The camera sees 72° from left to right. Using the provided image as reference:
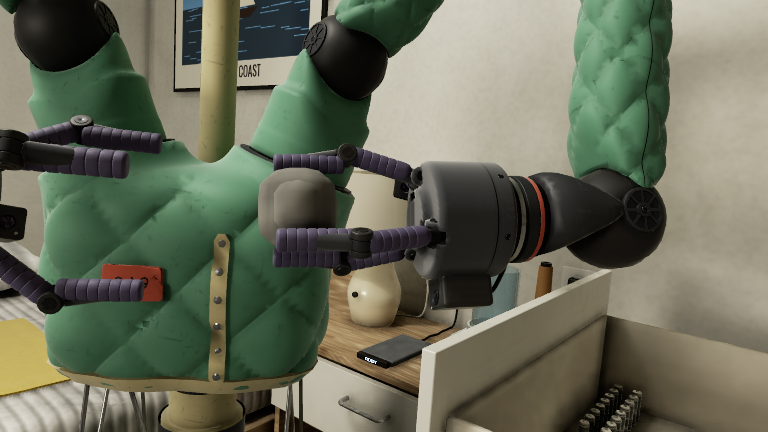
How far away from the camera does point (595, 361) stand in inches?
35.75

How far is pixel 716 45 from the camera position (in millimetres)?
1078

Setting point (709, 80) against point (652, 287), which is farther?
point (652, 287)

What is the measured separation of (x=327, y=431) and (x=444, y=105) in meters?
0.91

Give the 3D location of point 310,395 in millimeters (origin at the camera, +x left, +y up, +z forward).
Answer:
(179, -436, 1288)

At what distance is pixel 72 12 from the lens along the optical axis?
2.123ft

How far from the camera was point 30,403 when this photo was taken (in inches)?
42.40

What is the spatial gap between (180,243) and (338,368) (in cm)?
71.3

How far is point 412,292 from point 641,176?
1.25 metres

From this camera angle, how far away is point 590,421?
766mm

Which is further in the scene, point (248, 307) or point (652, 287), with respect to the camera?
point (652, 287)

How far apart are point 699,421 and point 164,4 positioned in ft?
8.16

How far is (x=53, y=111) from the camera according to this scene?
648mm

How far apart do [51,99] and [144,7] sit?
2.08 meters

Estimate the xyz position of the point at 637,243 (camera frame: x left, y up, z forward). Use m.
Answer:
(-0.179, -0.019, 0.374)

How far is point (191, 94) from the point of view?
2.28m

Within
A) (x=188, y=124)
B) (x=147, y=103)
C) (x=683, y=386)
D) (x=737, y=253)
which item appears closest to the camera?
(x=147, y=103)

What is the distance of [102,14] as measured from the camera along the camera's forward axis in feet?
2.24

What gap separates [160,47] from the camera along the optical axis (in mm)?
2420

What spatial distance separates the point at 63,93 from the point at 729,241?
1.20 m

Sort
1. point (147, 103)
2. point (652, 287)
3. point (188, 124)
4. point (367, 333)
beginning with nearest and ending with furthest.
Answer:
point (147, 103)
point (652, 287)
point (367, 333)
point (188, 124)

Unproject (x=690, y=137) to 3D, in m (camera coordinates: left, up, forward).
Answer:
(-0.645, 0.165, 1.116)
